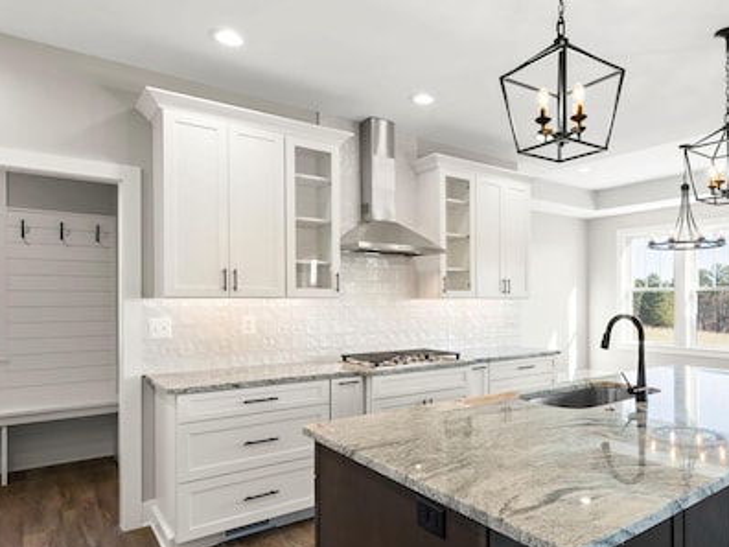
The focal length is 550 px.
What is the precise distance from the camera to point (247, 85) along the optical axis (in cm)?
378

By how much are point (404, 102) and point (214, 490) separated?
9.00 feet

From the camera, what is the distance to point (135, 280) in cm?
350

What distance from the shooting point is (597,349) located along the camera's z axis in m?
7.96

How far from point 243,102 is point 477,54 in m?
1.64

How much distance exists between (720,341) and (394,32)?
593 cm

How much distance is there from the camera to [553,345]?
24.7 feet

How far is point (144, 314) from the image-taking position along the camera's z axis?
3522 millimetres

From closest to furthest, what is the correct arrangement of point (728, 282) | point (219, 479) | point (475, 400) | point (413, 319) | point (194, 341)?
point (475, 400)
point (219, 479)
point (194, 341)
point (413, 319)
point (728, 282)

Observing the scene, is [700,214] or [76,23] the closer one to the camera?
[76,23]

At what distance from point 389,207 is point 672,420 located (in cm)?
277

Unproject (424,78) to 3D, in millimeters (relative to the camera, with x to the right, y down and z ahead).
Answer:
(395, -1226, 3529)

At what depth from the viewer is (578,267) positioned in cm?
792

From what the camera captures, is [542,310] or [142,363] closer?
[142,363]

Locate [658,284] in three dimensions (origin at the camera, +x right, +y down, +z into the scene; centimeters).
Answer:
(409, 15, 714)

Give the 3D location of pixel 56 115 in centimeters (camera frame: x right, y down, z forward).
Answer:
(-164, -85, 338)

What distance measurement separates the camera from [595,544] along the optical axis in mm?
933

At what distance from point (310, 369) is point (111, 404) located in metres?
2.12

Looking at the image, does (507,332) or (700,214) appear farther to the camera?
(700,214)

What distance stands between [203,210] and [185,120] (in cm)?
51

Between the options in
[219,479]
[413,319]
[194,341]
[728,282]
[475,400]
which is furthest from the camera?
[728,282]

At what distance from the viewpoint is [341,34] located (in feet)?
9.96

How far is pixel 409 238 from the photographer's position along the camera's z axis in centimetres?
403
